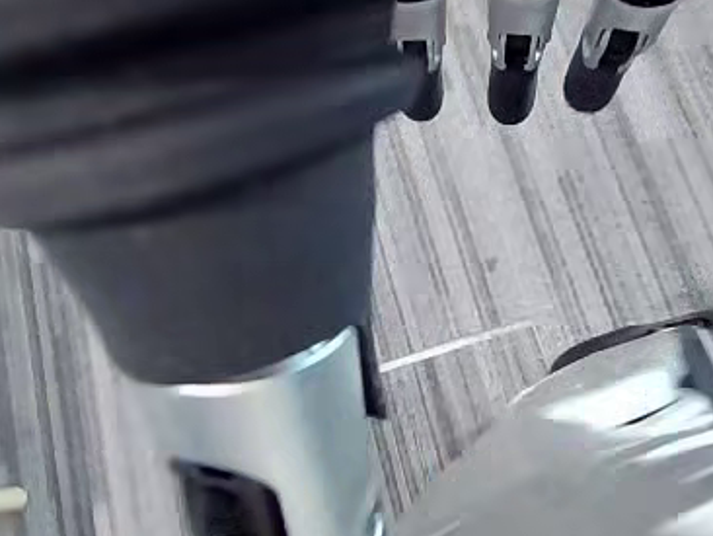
The depth of the point at (71,334) is 75.2 centimetres.
Comparing how far the point at (121,28) and the point at (684,73) are from the camera, the nearer is the point at (121,28).
Of the point at (182,289) and the point at (73,517), the shallower in depth is the point at (182,289).
The z-distance from the camera to the point at (316,414) is 7.0 centimetres.
The point at (244,363) lies at roughly 6.6 centimetres from the camera.
